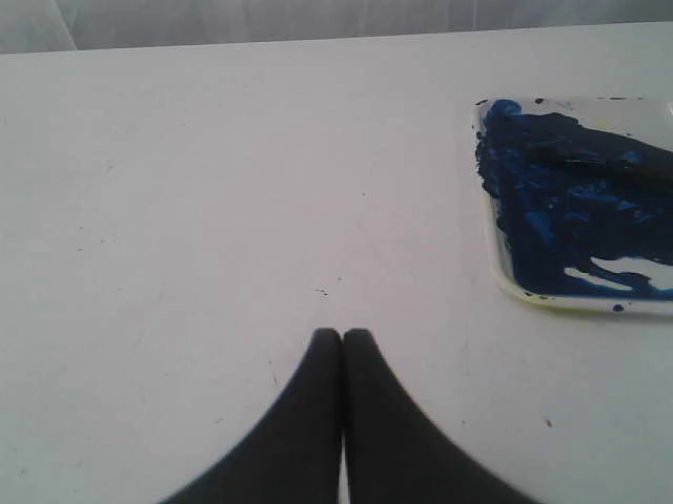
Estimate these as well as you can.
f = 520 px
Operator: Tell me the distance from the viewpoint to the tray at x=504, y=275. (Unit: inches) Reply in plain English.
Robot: That's 12.9 in.
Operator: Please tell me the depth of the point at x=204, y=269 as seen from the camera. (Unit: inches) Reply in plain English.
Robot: Depth: 14.0 in.
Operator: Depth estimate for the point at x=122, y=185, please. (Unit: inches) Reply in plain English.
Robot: Looks like 17.7 in.
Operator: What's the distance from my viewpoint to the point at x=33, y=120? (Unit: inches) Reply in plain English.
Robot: Maybe 22.3 in.
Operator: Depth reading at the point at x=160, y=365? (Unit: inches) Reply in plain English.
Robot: Around 11.6 in.
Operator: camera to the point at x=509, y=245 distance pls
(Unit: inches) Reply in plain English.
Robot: It's about 13.8 in away.
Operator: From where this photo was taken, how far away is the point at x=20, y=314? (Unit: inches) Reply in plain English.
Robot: I'd say 13.2 in.
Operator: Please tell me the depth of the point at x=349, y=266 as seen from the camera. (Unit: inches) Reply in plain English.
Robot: About 13.7 in from the camera.
